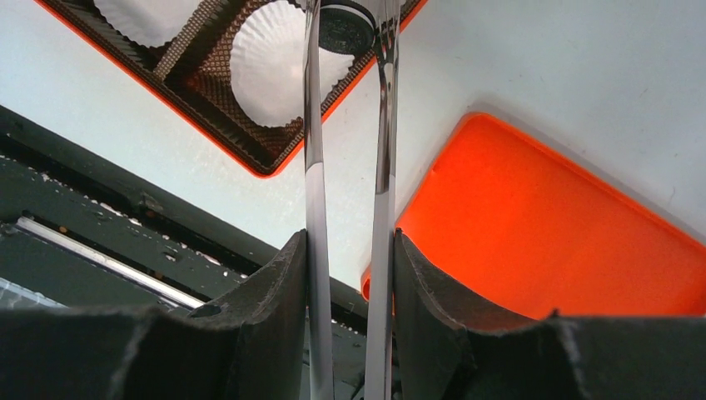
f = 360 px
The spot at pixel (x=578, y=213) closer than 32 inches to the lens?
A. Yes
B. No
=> A.
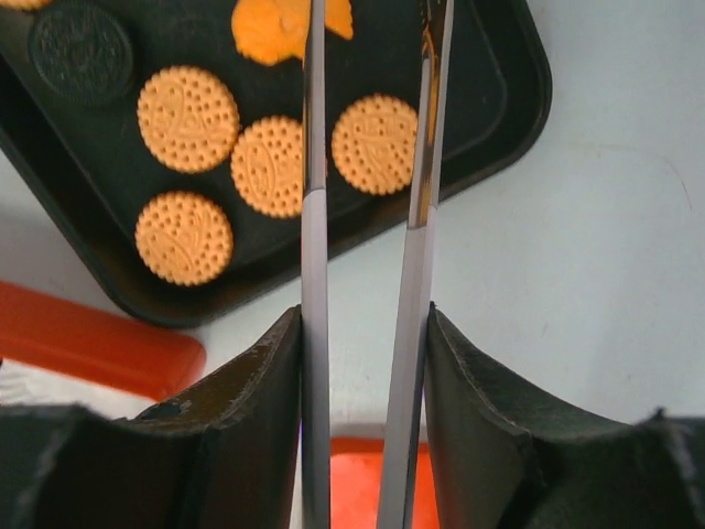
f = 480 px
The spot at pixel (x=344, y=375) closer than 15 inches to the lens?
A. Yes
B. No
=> A.
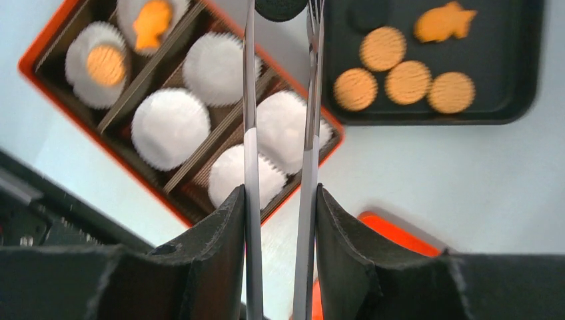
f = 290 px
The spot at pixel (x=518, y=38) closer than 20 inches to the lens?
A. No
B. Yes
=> B.
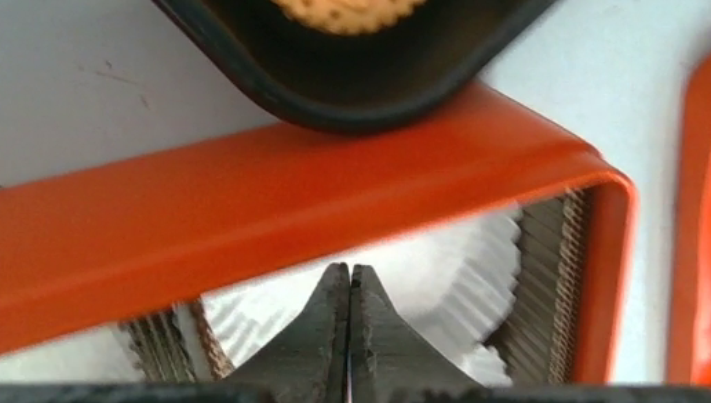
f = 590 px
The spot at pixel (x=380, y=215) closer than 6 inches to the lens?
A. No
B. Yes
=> B.
